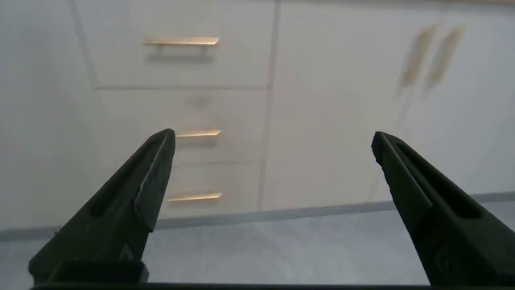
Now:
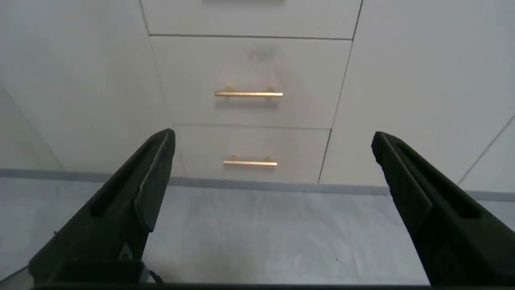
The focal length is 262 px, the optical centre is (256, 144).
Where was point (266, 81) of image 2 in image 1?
[204, 123]
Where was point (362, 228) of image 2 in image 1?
[301, 247]
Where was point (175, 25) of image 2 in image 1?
[120, 79]
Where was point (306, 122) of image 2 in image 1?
[241, 156]
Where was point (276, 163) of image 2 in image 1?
[219, 195]
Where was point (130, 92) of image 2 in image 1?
[74, 140]
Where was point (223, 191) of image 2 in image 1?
[169, 232]
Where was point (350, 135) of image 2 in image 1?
[279, 164]
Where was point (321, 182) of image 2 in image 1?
[262, 209]
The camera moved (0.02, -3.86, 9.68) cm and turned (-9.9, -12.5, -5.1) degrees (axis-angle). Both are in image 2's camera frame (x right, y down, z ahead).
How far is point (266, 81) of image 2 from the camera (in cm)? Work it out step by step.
In image 1: (204, 123)
Lens distortion: small
Corrected for the turn = (204, 123) rotated by (9.9, 12.5, 5.1) degrees = (265, 75)
Parallax in y = 75 - 81 = -6 px, too small to triangulate
Depth ≈ 57.8 cm
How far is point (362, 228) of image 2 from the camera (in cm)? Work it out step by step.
In image 1: (301, 247)
Lens distortion: small
Corrected for the turn = (301, 247) rotated by (9.9, 12.5, 5.1) degrees = (351, 208)
Parallax in y = 208 - 228 = -20 px
Pixels from centre = 208 - 144 = 64 px
Depth = (focal length · move down - pixels from centre · move ahead) / parallax = (262 · (-3.86) - 64 · 9.68) / (-20) = (-1011.32 - 619.52) / (-20) = -1630.84 / (-20) = 81.5 cm
